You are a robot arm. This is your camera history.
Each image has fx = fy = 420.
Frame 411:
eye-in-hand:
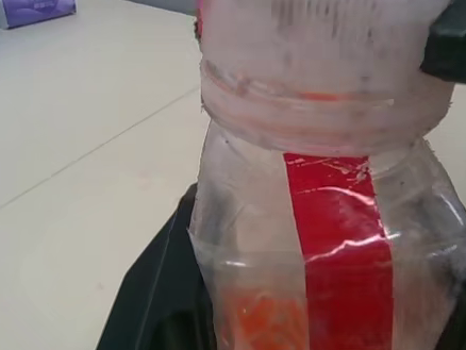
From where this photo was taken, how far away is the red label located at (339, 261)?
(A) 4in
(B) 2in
(B) 2in
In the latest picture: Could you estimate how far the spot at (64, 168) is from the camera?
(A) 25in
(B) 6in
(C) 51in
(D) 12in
(D) 12in
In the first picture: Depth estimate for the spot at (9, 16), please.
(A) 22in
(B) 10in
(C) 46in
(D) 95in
(A) 22in
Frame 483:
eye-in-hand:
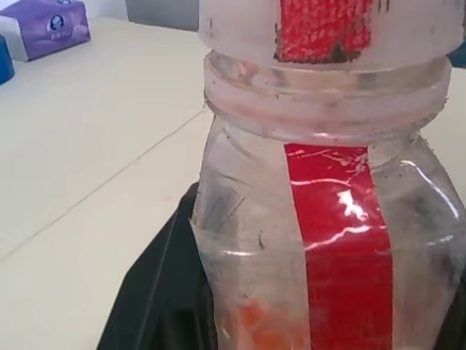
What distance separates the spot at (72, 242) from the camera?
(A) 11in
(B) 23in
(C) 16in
(A) 11in
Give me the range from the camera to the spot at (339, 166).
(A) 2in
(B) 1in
(A) 2in
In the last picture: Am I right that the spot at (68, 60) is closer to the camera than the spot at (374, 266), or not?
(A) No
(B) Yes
(A) No
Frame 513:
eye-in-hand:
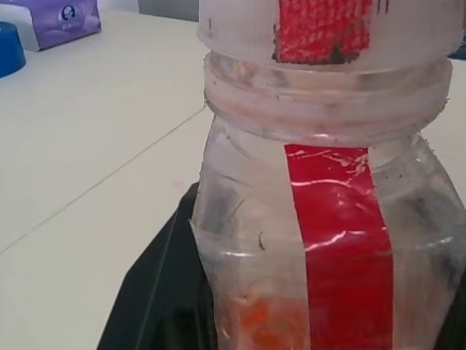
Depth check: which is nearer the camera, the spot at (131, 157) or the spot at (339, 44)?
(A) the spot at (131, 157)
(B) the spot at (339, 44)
(B) the spot at (339, 44)
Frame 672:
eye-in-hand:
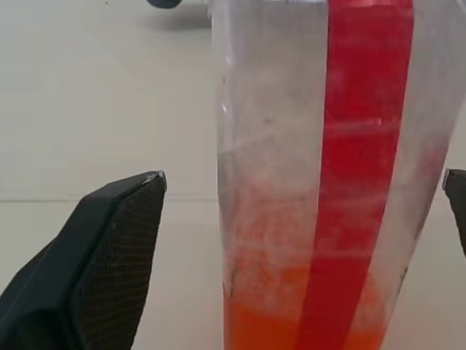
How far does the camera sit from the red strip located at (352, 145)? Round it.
3in.
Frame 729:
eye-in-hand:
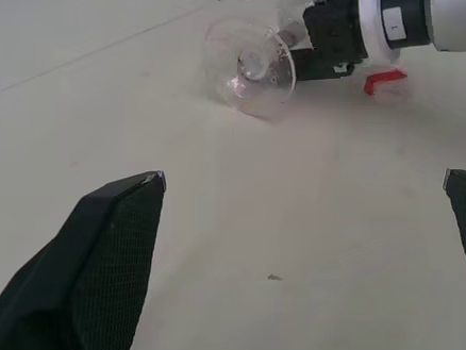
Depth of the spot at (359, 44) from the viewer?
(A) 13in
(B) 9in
(B) 9in
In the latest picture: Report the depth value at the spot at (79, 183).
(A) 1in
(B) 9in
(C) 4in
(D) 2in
(B) 9in
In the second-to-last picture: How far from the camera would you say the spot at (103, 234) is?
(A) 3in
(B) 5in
(A) 3in
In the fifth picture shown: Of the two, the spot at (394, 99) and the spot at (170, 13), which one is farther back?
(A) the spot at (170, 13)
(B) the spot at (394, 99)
(A) the spot at (170, 13)
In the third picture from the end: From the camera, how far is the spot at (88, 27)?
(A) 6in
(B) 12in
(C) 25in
(C) 25in
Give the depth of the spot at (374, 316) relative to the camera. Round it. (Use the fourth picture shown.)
4in.
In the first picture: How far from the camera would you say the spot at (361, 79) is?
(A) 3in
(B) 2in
(B) 2in
